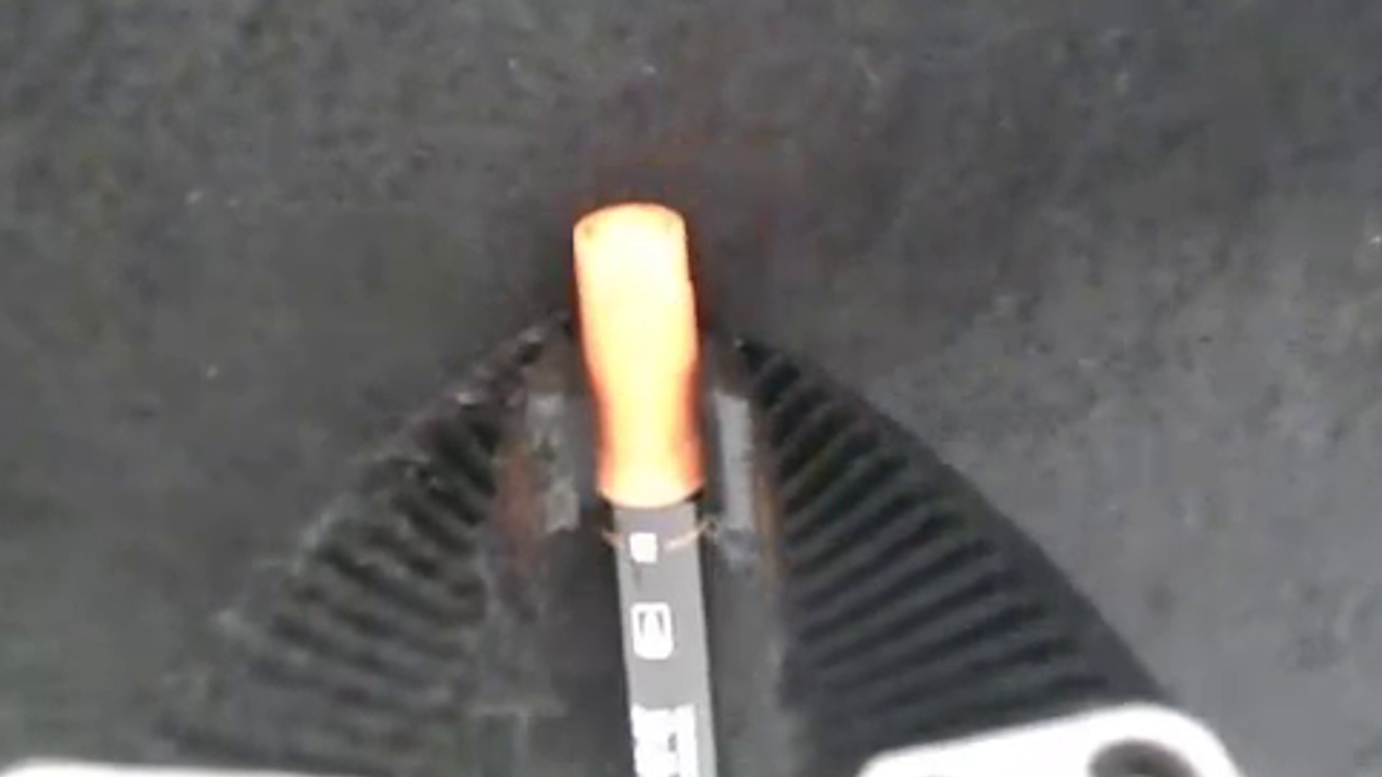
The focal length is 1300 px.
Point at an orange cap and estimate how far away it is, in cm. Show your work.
Location: (637, 328)
Endpoints: (627, 204), (657, 506)
Apparent span = √((657 - 627)² + (506 - 204)²) = 303 px
Actual span ≈ 2.8 cm
Distance = focal length · actual span / apparent span = 1300 · 2.8 / 303 = 12.0 cm
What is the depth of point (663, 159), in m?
0.115
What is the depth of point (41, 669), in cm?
12.8
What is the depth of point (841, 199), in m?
0.118
